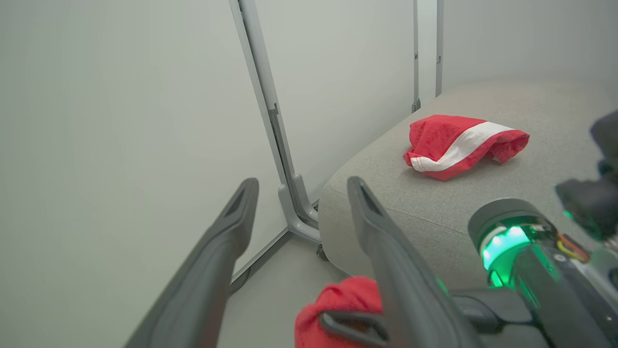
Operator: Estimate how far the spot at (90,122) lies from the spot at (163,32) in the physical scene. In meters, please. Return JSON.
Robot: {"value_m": 0.229}
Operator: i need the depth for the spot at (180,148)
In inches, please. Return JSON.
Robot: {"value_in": 21.2}
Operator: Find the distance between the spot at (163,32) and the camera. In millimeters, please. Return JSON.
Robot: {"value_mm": 476}
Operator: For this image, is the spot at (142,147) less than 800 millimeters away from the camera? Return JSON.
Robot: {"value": true}
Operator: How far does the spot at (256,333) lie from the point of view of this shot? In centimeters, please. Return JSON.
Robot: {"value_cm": 61.0}
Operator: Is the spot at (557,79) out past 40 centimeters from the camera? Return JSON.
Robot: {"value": true}
